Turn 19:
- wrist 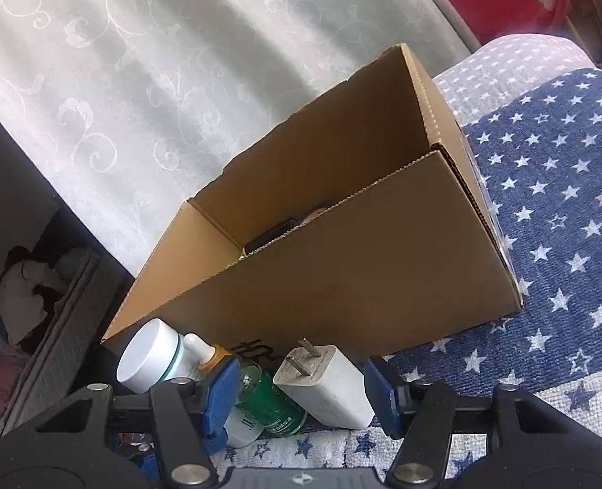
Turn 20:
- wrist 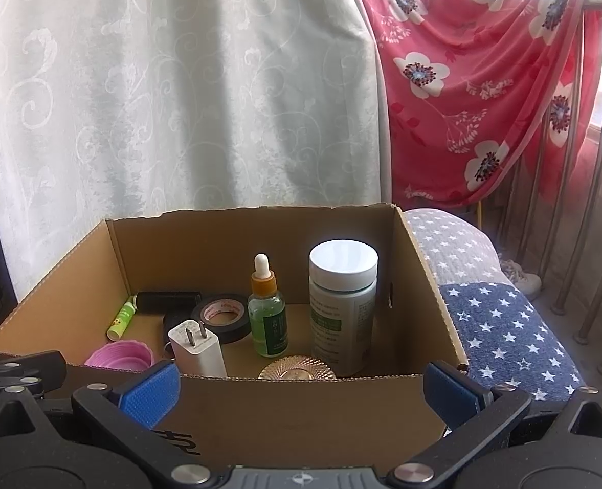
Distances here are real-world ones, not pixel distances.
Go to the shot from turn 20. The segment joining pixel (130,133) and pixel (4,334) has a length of 479 mm.
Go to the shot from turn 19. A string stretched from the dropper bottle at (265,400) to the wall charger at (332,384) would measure 54 mm.
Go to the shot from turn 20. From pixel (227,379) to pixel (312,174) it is 1015 mm.
